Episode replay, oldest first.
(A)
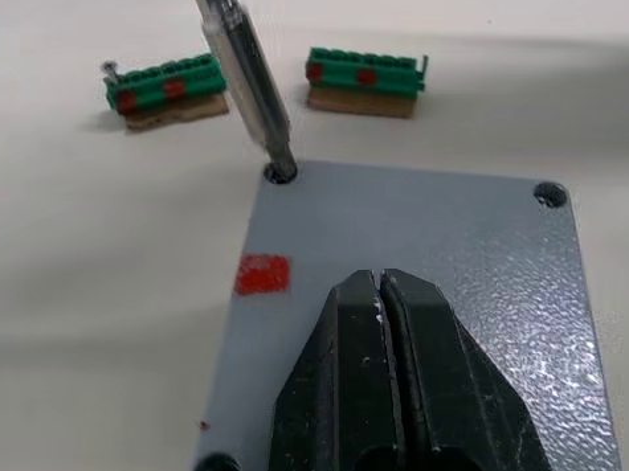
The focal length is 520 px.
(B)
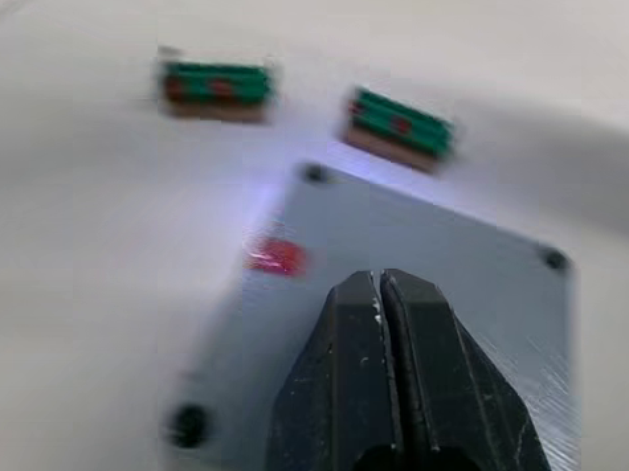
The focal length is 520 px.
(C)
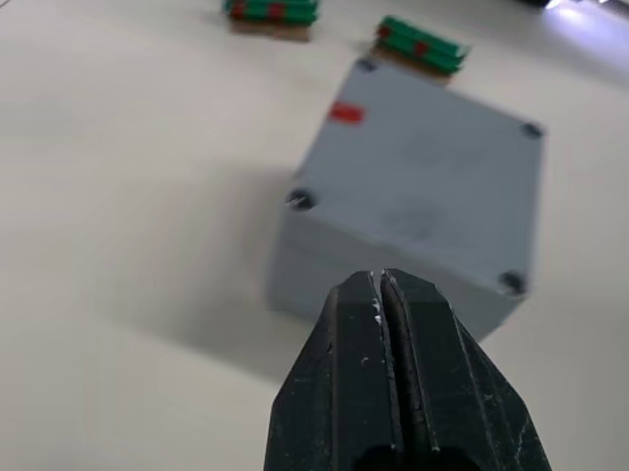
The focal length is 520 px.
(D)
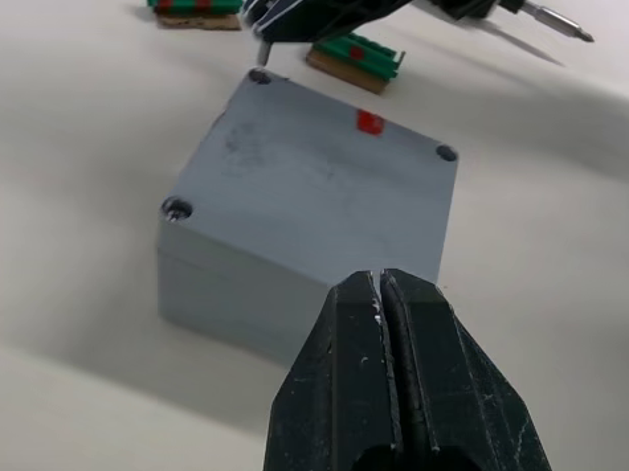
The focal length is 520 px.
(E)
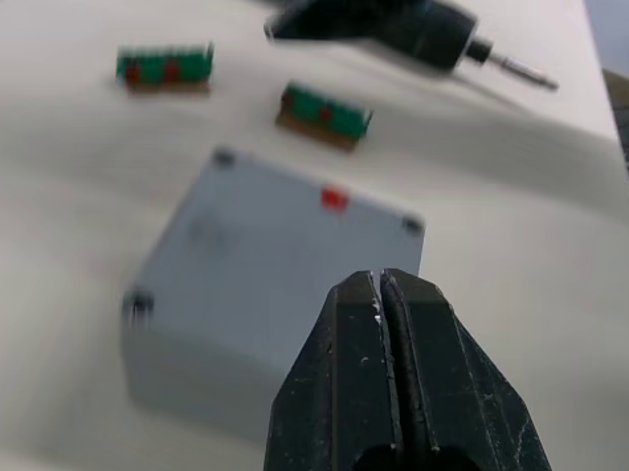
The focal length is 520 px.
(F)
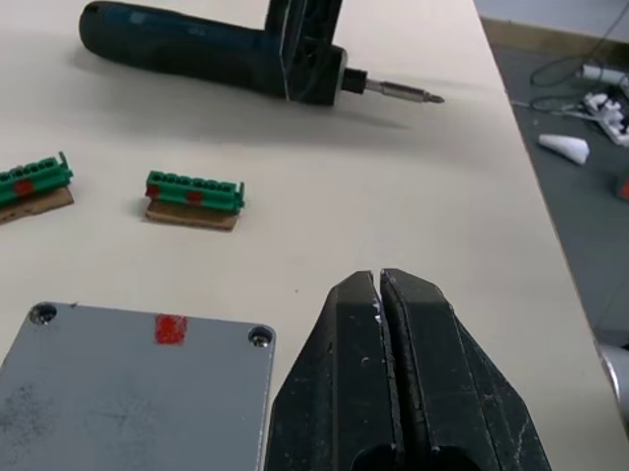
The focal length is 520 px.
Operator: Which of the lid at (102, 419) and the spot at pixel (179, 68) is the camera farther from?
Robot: The spot at pixel (179, 68)
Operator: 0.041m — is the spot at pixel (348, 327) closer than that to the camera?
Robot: No
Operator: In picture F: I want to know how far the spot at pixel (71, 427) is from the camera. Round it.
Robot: 0.13m
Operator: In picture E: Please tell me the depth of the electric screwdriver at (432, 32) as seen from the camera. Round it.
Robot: 0.32m
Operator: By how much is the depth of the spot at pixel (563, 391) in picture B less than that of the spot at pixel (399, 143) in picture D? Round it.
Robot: 0.05m
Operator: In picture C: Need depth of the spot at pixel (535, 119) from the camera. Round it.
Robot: 0.25m
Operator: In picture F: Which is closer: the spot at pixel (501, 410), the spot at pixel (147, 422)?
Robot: The spot at pixel (501, 410)
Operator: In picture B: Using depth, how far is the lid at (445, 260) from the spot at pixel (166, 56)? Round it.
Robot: 0.16m
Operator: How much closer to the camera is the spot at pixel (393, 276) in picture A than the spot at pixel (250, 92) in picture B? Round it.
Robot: 0.12m
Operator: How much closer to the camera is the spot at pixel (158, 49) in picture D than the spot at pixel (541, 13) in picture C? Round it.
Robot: 0.08m
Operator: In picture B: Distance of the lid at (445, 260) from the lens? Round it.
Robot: 0.12m
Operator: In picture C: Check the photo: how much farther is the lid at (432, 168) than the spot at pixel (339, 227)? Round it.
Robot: 0.02m
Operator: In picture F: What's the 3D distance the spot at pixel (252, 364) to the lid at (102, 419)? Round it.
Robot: 0.04m
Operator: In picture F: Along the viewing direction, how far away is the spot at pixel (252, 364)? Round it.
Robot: 0.14m
